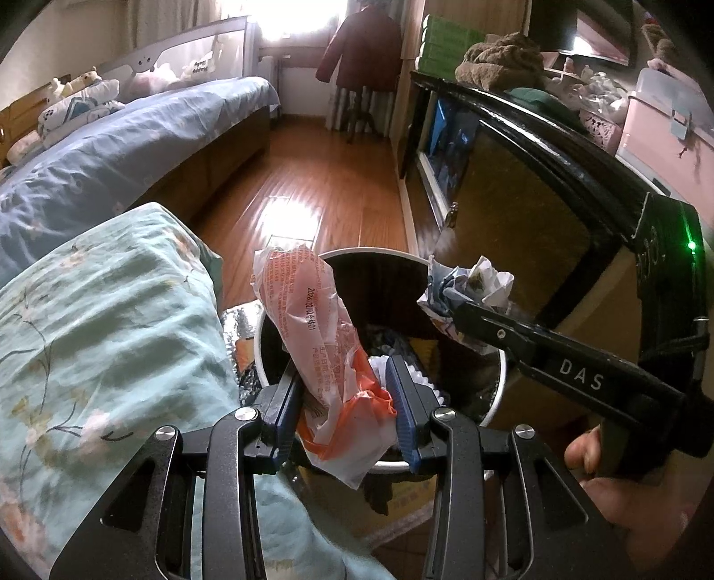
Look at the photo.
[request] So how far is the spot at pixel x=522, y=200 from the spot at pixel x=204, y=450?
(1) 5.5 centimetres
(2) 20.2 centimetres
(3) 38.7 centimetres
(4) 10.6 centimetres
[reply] 3
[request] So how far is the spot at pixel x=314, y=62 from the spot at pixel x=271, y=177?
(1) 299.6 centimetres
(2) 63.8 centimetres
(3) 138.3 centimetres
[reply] 3
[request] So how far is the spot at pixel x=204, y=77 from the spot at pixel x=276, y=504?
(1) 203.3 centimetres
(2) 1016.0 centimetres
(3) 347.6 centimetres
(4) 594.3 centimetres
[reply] 1
